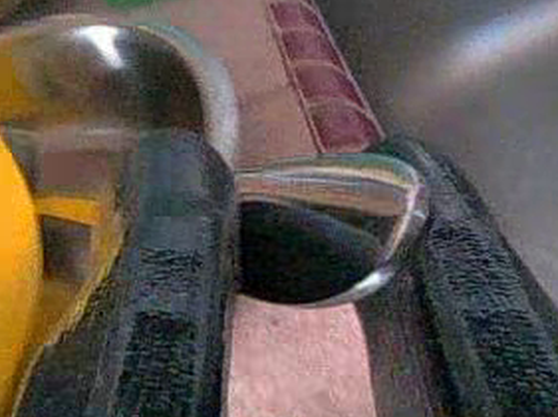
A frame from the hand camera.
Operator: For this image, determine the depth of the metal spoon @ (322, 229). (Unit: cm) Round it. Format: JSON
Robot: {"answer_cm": 9}
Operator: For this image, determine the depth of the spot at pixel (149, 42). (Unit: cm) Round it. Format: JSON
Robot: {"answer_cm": 20}
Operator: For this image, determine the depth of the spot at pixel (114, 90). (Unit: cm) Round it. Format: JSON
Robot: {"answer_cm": 20}
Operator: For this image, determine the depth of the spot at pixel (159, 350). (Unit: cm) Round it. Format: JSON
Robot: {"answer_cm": 6}
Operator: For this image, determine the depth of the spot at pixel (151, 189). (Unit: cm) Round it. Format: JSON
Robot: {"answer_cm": 8}
